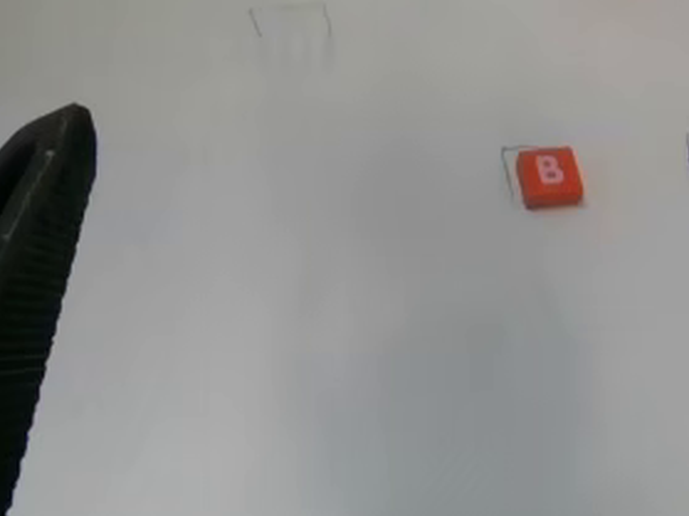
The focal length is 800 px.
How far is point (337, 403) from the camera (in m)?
0.384
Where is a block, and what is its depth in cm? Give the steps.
Pixel: (547, 166)
Edge pixels: (520, 181), (579, 175)
Span in the image = sqrt((579 - 520)**2 + (181 - 175)**2) = 59 px
True span ~ 3.3 cm
Distance from the camera = focal length * true span / span in the image = 800 * 3.3 / 59 = 44.7 cm
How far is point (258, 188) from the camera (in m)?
0.452
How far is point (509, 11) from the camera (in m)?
0.521
